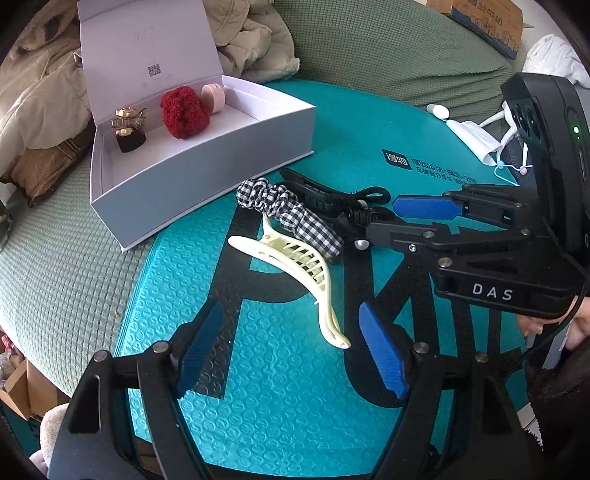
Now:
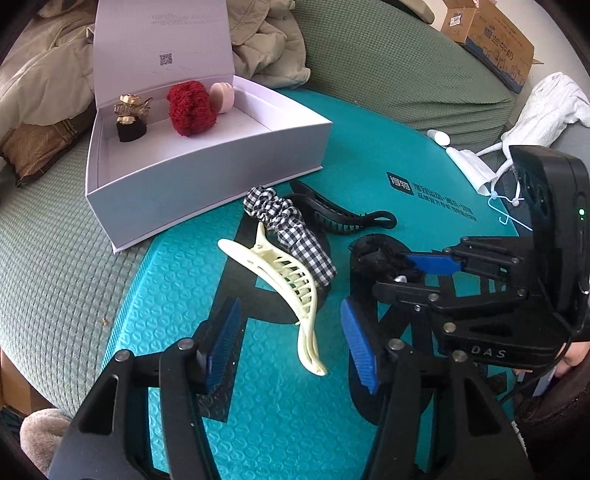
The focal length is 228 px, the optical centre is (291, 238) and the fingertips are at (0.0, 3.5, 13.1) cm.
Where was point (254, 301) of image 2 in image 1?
[248, 283]
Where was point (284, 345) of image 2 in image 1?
[277, 324]
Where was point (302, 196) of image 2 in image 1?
[291, 183]
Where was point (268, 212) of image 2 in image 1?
[267, 199]
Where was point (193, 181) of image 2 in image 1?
[186, 178]
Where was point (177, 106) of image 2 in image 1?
[169, 112]
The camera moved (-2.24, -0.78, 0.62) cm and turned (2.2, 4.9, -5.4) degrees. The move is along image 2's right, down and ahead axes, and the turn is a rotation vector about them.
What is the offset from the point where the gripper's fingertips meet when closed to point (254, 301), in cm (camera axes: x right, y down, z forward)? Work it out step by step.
Same point in image 1: (248, 283)
Lens distortion: small
Without the rotation = (248, 283) rotated by (-2.2, -4.9, 5.4) degrees = (222, 288)
Shift in x = 222 − 254 = -32 px
Pixels from centre = 222 − 291 = -69 px
Depth = (focal length × move right − pixels from centre × move ahead) / shift = (228 × (-2.24) − (-69) × 0.62) / (-32) = (-510.72 − (-42.78)) / (-32) = -467.94 / (-32) = 14.6 cm
Right of the camera ≈ -2.5 cm
Down from the camera ≈ 4.2 cm
From the fingertips = (right, down, depth) − fingertips = (-2.5, 4.2, 14.6) − (0.0, 3.5, 13.1) = (-2.5, 0.7, 1.5) cm
If I closed now, would that point be between the fingertips? maybe
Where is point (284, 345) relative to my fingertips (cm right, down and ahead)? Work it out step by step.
Same point in image 1: (277, 324)
Lens distortion: small
Without the rotation = (277, 324) rotated by (-2.2, -4.9, 5.4) degrees = (248, 332)
Shift in x = 248 − 284 = -36 px
Pixels from centre = 248 − 291 = -43 px
Depth = (focal length × move right − pixels from centre × move ahead) / shift = (228 × (-2.24) − (-43) × 0.62) / (-36) = (-510.72 − (-26.66)) / (-36) = -484.06 / (-36) = 13.4 cm
Right of the camera ≈ -0.5 cm
Down from the camera ≈ 6.9 cm
From the fingertips = (right, down, depth) − fingertips = (-0.5, 6.9, 13.4) − (0.0, 3.5, 13.1) = (-0.5, 3.4, 0.3) cm
If I closed now, would that point be between the fingertips? no
